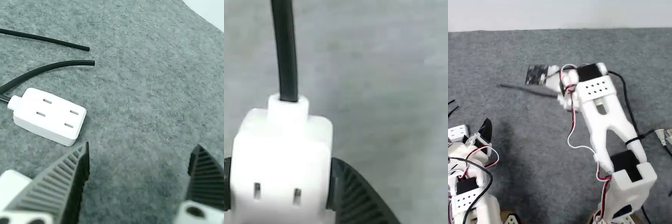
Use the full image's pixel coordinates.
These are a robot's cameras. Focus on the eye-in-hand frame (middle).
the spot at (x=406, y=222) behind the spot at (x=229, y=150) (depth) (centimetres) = 6.7
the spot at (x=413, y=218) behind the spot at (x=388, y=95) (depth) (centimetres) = 4.3
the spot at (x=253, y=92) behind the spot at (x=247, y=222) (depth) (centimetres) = 7.7
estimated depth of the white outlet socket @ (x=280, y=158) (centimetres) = 11.2
